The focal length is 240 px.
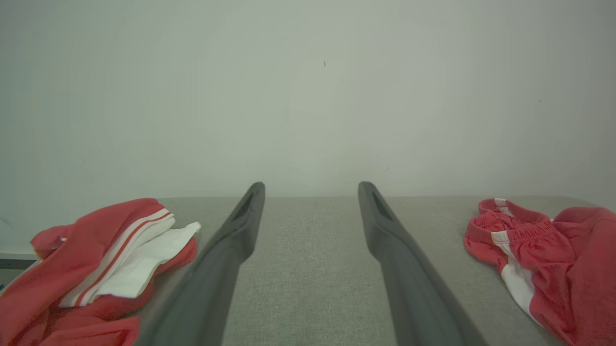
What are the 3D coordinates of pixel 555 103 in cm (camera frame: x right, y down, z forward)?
(64.7, -21.2, 58.6)

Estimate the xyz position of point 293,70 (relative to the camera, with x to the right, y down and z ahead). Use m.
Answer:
(-0.035, -0.249, 0.514)

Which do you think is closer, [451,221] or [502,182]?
[451,221]

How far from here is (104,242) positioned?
220mm

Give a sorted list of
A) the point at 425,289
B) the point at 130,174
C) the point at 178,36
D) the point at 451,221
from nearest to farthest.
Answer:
the point at 425,289, the point at 451,221, the point at 178,36, the point at 130,174

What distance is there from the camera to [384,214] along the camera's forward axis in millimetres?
93

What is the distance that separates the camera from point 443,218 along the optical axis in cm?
40.0

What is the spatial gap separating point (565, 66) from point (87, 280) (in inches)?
38.80

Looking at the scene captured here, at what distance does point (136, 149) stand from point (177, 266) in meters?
0.423

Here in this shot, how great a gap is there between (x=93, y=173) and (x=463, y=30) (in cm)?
94.4

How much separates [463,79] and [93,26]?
817 mm

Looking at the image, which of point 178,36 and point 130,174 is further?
point 130,174

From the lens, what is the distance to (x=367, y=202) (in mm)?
99

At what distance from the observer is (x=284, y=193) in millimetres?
625

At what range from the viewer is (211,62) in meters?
0.496

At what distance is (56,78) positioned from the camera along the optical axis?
18.80 inches

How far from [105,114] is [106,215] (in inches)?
16.79

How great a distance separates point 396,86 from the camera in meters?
0.543

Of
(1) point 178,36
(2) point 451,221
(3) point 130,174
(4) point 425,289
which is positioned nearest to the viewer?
(4) point 425,289

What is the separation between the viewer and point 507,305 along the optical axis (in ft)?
0.801

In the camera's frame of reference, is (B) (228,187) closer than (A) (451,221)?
No

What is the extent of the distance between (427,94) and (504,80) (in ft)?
0.658

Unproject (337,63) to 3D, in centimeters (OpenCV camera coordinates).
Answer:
(6.2, -26.5, 51.5)
